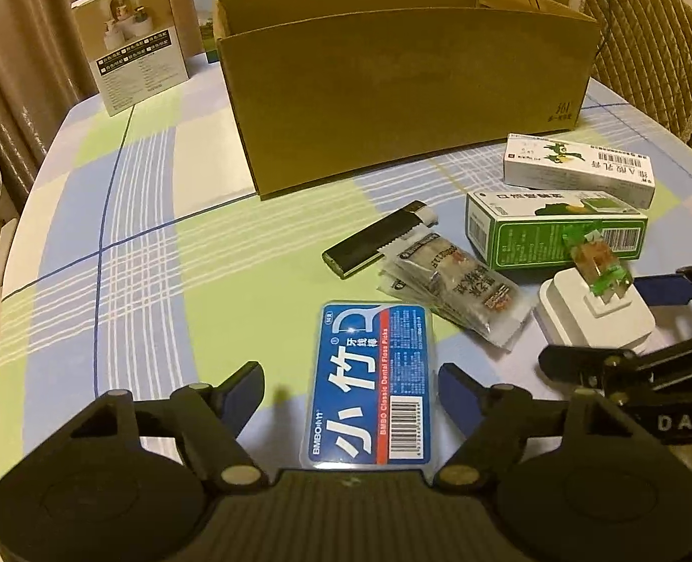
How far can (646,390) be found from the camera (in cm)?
10.2

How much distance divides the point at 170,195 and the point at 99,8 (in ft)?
1.033

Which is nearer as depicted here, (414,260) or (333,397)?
(333,397)

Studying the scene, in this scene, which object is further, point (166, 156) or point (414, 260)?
point (166, 156)

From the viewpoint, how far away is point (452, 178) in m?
0.278

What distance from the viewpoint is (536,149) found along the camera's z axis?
247 millimetres

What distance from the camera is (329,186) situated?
10.97 inches

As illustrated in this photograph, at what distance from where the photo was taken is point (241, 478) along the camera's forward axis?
60mm

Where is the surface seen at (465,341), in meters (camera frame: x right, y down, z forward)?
(0.064, 0.033, 0.190)

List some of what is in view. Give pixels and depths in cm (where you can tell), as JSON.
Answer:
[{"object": "blue floss-pick box", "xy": [371, 385], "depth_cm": 14.7}, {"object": "quilted chair", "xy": [661, 50]}, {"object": "black lighter", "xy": [378, 242]}, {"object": "open cardboard box", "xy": [410, 100], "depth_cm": 24.5}, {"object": "small white product box", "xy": [136, 41], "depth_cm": 36.0}]

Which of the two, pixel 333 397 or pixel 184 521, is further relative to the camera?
pixel 333 397

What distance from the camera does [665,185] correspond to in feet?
0.871

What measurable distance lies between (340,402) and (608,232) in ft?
0.588

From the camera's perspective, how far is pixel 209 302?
0.220 meters

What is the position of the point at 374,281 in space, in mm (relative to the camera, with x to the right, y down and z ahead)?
(17, 1, 221)

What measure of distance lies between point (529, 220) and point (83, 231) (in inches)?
13.64

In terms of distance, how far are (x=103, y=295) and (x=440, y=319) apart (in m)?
0.229

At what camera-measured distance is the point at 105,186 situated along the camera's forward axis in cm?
30.9
